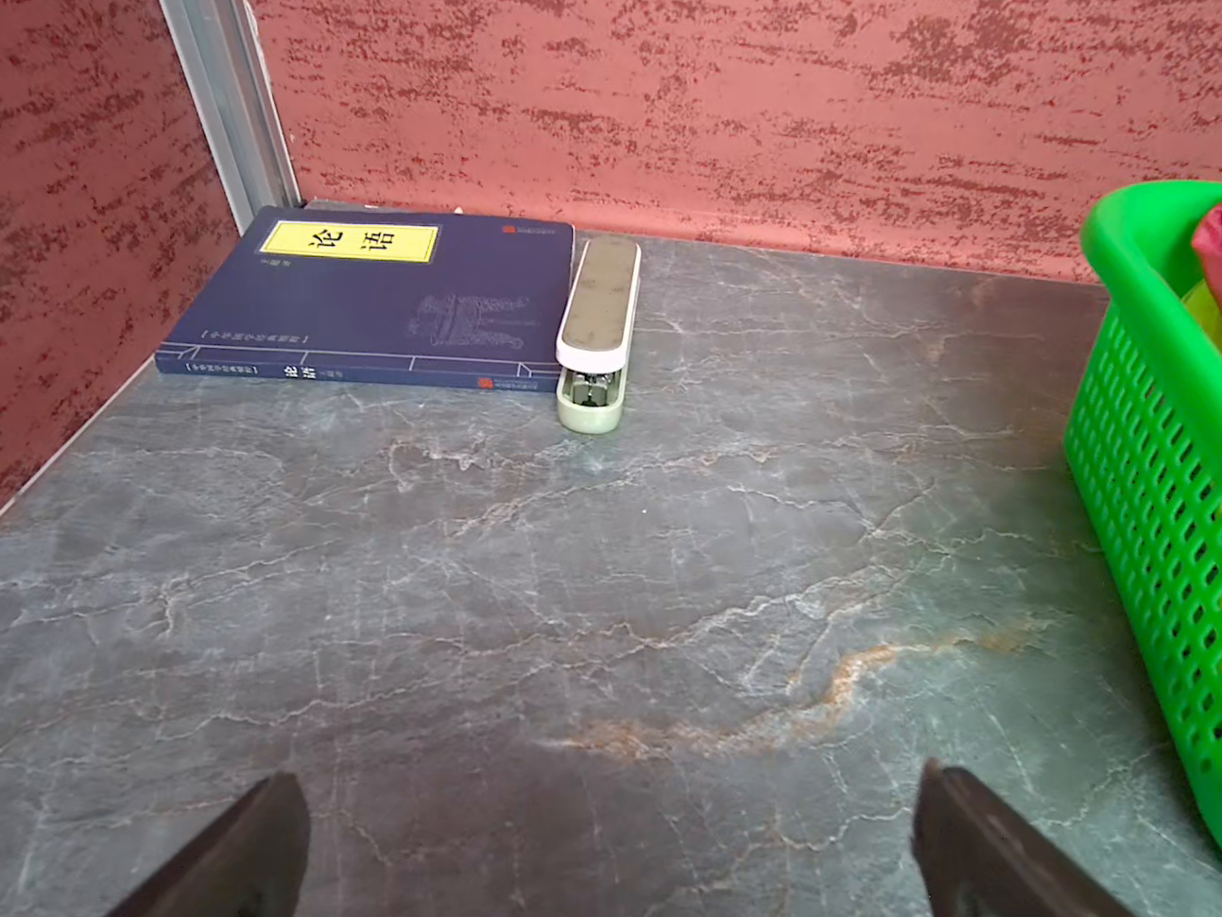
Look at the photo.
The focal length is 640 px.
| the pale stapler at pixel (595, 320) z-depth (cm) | 27 |
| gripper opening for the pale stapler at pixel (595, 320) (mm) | 30 |
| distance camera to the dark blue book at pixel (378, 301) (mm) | 325 |
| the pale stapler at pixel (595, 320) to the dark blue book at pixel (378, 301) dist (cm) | 13 |
